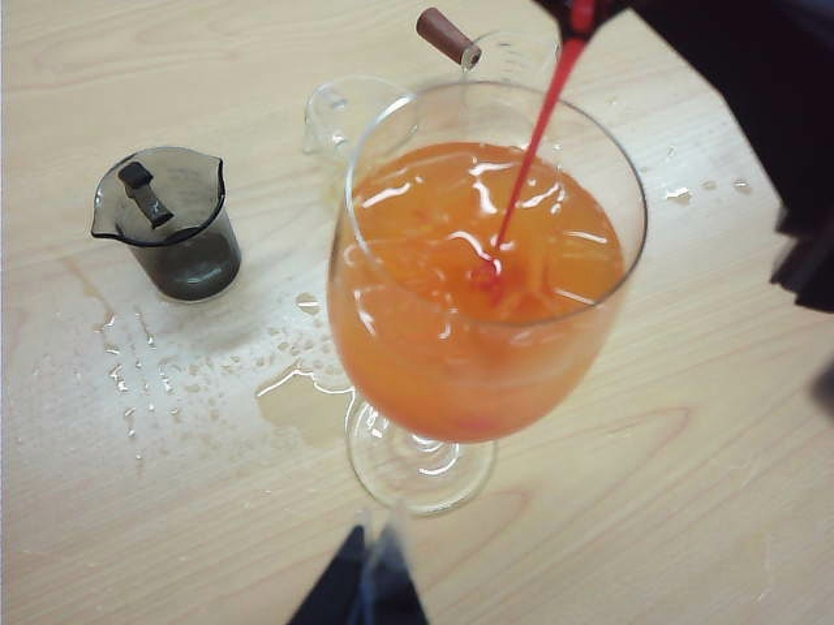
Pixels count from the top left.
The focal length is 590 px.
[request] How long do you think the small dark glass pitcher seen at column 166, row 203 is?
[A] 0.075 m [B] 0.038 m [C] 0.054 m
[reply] A
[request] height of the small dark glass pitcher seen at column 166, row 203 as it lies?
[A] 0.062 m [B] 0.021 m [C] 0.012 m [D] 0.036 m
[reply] A
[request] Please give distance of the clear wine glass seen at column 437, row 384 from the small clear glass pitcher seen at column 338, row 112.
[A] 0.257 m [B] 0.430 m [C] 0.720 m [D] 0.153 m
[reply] A
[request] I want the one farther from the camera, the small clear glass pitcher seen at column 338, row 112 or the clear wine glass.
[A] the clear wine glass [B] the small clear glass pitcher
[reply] B
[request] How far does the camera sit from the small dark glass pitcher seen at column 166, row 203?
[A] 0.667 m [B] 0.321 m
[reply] B
